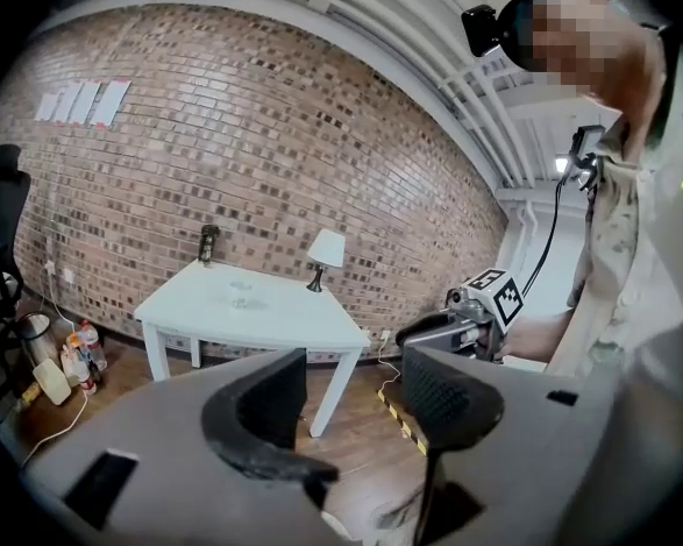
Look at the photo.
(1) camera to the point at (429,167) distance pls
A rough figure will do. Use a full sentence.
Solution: The distance from the camera to the point at (429,167) is 1200 mm.
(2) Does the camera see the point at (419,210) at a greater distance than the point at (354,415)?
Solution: yes
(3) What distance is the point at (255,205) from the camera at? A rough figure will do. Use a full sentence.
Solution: The point at (255,205) lies at roughly 873 mm from the camera.
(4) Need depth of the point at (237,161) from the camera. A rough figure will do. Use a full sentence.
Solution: The camera depth at the point at (237,161) is 758 mm.
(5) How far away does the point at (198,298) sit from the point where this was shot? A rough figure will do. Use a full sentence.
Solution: The z-distance from the camera to the point at (198,298) is 543 mm.
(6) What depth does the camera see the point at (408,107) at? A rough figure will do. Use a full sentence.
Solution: The camera sees the point at (408,107) at a depth of 951 mm.
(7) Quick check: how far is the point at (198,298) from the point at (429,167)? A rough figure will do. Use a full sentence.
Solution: The segment joining the point at (198,298) and the point at (429,167) has a length of 1702 mm.
